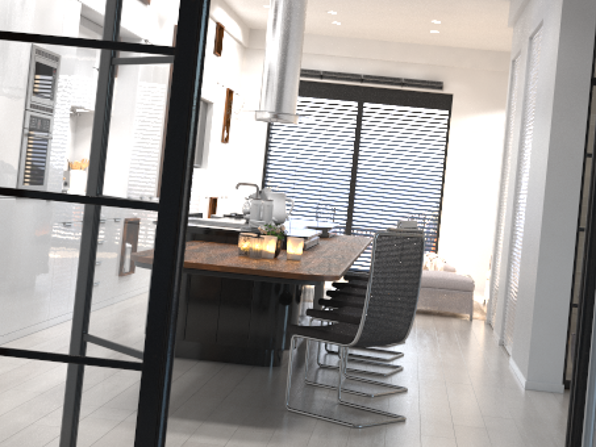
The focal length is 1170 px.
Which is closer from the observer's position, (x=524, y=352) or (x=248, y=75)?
(x=524, y=352)

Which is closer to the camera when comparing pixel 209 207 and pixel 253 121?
pixel 209 207

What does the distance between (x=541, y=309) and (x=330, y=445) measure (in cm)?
272

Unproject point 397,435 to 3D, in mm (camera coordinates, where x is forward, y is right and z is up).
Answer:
(5965, 509, -1074)

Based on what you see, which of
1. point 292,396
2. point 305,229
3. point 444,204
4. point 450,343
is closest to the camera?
point 292,396

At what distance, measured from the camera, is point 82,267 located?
3.87m

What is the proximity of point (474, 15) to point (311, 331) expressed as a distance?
305 inches

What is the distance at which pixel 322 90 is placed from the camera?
54.0ft

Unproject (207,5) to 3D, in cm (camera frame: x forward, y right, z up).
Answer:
(379, -30, 71)

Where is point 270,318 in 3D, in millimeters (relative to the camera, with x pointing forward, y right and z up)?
(7602, -176, -614)

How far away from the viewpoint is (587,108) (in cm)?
778

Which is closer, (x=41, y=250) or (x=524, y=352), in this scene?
(x=41, y=250)

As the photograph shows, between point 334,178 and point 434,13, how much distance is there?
382 centimetres

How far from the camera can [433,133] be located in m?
16.6

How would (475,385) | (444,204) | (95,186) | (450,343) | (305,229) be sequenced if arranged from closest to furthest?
(95,186) → (475,385) → (305,229) → (450,343) → (444,204)

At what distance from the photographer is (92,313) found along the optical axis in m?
3.87

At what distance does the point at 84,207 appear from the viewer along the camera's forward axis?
12.7 feet

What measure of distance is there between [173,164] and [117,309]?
0.51 meters

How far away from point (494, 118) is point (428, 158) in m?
1.08

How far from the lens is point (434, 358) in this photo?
8.96m

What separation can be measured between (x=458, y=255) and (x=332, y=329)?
9964 millimetres

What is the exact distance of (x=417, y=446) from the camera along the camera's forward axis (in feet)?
18.9

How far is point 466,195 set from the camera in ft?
53.1
